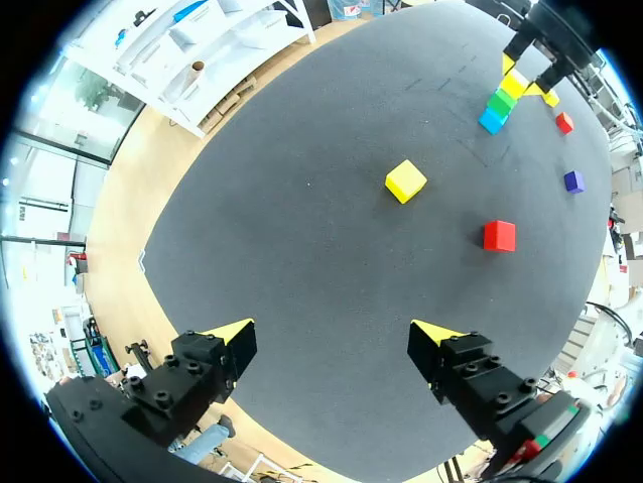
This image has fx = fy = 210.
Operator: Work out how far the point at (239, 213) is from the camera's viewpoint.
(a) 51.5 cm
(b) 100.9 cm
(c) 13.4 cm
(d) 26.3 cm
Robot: d
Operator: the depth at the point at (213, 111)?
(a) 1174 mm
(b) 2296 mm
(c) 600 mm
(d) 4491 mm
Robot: a
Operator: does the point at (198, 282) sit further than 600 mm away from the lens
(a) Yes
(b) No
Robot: b
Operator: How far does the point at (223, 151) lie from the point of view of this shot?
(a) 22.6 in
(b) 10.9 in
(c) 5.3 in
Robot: b
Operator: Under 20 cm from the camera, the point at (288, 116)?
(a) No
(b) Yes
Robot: a
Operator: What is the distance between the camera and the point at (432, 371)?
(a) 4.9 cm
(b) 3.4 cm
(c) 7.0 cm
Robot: c
